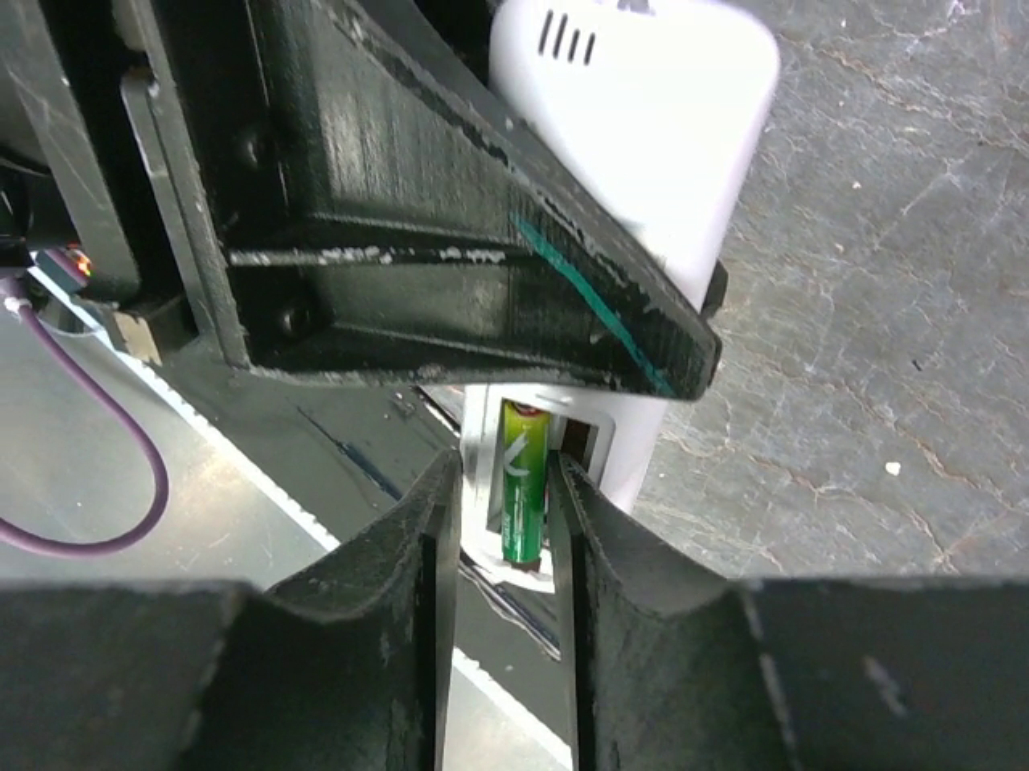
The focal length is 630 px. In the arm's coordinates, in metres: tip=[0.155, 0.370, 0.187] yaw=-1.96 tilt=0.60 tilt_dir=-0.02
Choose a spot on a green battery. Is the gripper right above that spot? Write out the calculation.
Green battery: at (526, 426)
Spot straight below the gripper: (502, 463)
Offset right in the image ≈ 0.007 m
Offset up in the image ≈ 0.014 m
Image right, in the arm's axes = (cos(yaw), sin(yaw)) = (cos(-1.96), sin(-1.96)) = (-0.379, -0.925)
Image up, in the arm's axes = (-sin(yaw), cos(yaw)) = (0.925, -0.379)
Move = offset right × image right + offset up × image up = 0.007 × (-0.379, -0.925) + 0.014 × (0.925, -0.379) = (0.010, -0.012) m
Goal = tip + move = (0.155, 0.370) + (0.010, -0.012) = (0.165, 0.358) m
Distance to move = √(0.010² + (-0.012)²) = 0.016 m
Lined up (within 0.02 m)? 0.016 < 0.02, so yes
